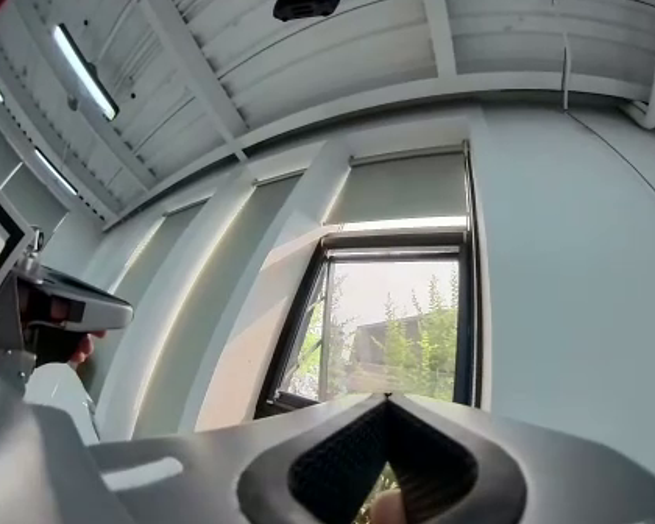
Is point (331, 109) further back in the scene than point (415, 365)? Yes
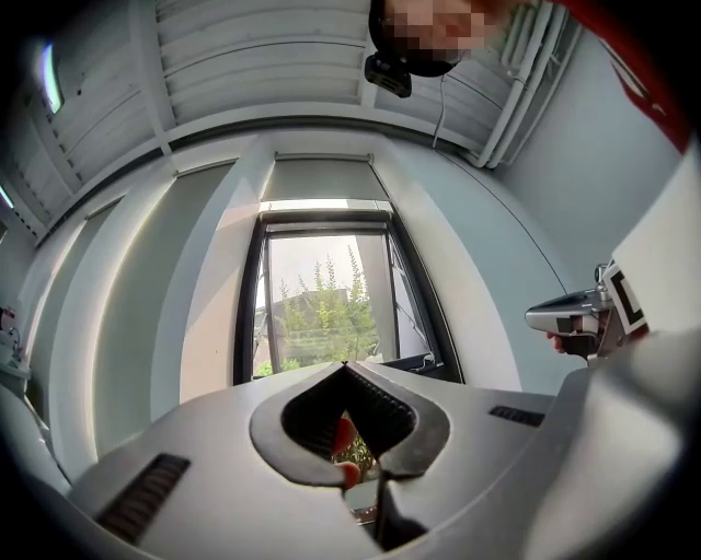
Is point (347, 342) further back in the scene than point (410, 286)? Yes
